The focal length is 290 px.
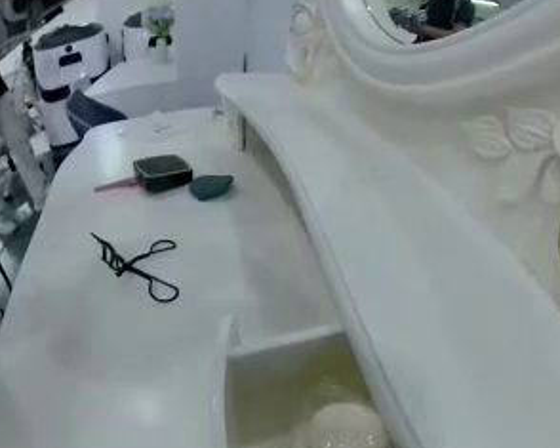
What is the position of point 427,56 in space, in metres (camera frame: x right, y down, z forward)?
(0.106, -0.140, 0.209)

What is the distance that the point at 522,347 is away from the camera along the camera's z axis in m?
0.100

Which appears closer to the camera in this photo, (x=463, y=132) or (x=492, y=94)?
(x=492, y=94)

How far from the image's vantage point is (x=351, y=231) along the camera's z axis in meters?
0.172

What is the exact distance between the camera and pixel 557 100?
12.3cm

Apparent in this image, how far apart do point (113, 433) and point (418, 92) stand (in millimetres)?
336

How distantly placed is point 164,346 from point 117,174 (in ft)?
1.076

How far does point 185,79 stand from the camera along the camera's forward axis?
43.59 inches

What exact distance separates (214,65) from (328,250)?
115.0 cm

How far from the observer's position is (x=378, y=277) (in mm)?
141

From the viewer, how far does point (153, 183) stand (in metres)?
0.377

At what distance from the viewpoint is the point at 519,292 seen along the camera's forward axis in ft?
0.429

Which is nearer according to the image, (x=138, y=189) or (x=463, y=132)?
(x=463, y=132)

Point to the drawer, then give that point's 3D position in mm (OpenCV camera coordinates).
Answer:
[280, 346], at (-1, 53, 121)

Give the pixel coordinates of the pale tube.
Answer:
(345, 443)

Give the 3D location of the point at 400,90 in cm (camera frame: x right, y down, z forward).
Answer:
(10.0, -12.5, 24.8)

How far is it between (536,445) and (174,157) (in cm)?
47.6

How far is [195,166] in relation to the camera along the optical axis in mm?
446

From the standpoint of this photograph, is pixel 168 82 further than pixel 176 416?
Yes
